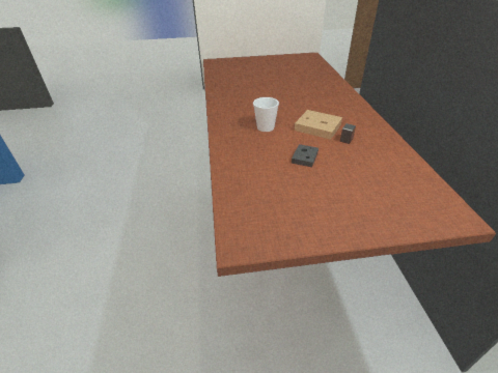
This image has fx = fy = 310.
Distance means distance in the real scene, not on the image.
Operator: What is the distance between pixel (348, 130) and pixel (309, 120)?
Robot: approx. 5 in
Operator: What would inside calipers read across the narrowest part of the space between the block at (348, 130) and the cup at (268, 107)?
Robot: approx. 8 in
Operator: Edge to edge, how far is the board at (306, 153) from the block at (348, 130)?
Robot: approx. 4 in
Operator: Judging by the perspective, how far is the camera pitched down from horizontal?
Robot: approx. 40°
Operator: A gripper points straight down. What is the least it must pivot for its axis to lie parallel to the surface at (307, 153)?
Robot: approx. 87°
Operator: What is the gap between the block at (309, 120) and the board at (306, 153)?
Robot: approx. 3 in
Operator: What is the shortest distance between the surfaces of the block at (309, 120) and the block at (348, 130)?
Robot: approx. 1 in
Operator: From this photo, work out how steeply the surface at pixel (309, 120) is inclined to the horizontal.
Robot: approx. 1°
